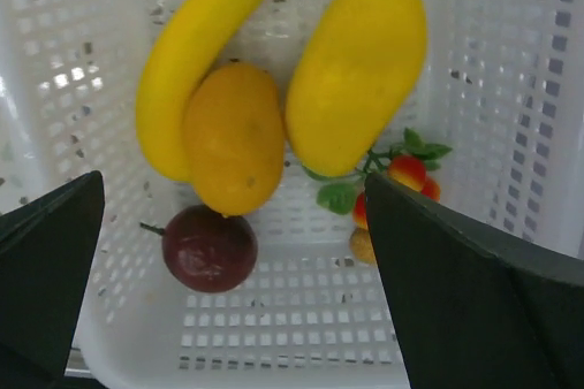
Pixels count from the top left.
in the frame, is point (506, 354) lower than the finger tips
yes
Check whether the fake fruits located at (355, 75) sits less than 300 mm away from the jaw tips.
yes
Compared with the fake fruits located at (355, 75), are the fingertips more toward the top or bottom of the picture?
bottom
